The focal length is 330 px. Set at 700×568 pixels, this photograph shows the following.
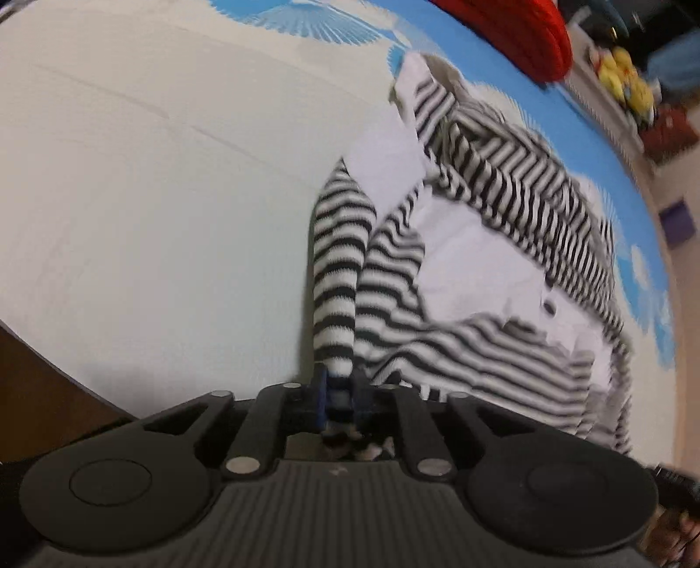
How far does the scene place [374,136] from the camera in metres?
0.286

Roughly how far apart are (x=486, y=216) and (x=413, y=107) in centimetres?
14.8

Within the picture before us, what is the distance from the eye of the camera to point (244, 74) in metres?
0.263

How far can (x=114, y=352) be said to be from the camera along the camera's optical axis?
16.4 centimetres

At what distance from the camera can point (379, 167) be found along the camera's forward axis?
26.3 cm

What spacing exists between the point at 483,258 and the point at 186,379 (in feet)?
0.905

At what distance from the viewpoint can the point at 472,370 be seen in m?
0.253

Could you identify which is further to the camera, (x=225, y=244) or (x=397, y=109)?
(x=397, y=109)

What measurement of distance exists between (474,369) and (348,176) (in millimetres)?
191

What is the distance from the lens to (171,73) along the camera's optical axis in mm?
231

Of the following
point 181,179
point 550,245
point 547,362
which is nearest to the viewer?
point 181,179

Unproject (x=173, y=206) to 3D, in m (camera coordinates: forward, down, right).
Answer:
(0.204, -0.061, -0.120)

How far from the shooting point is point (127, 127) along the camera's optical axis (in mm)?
202

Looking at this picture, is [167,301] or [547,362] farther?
[547,362]

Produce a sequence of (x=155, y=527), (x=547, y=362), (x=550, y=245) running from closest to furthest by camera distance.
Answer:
(x=155, y=527)
(x=547, y=362)
(x=550, y=245)

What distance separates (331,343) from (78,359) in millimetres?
162

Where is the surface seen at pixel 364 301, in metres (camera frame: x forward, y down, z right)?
(0.217, 0.006, 0.015)

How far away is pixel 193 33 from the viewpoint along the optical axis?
0.254 metres

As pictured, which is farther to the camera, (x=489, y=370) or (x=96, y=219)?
(x=489, y=370)

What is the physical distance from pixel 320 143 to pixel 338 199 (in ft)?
0.268

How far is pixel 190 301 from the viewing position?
19.3 cm

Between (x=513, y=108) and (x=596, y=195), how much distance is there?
307 millimetres

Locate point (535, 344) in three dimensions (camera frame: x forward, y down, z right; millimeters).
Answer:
(293, 53, 200)
